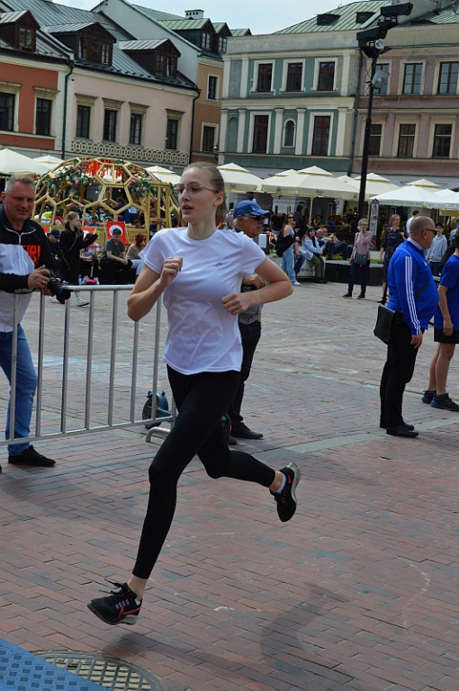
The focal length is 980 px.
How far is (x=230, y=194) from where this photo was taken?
5609 cm

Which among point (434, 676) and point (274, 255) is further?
point (274, 255)

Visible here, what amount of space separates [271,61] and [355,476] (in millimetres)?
54887

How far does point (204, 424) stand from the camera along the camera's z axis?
4137 millimetres

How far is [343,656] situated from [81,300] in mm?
13807

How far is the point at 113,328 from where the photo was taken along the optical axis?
6941 millimetres

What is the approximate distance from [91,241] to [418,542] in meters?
13.1

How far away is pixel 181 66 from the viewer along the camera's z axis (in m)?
61.1

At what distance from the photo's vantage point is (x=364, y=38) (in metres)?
24.2

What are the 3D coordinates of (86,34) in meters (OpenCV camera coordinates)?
(-7.58, -16.52, 52.03)

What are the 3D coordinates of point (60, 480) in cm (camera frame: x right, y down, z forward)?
(-105, 85, 611)

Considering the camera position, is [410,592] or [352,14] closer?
[410,592]

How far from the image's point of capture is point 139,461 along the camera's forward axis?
6754 millimetres

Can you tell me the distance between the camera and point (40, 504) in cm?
561

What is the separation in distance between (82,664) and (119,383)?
5994mm

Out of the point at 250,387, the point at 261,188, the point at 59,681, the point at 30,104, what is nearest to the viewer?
the point at 59,681

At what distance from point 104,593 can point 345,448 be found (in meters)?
3.49

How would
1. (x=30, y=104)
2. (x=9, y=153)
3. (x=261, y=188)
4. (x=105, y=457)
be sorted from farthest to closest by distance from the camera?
(x=30, y=104) → (x=261, y=188) → (x=9, y=153) → (x=105, y=457)

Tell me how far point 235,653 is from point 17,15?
158 feet

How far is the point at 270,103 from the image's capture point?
59000 mm

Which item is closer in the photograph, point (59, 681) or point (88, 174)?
point (59, 681)

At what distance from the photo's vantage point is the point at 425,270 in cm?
807

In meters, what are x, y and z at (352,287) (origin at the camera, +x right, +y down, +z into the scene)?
(2.76, -1.30, 21.97)
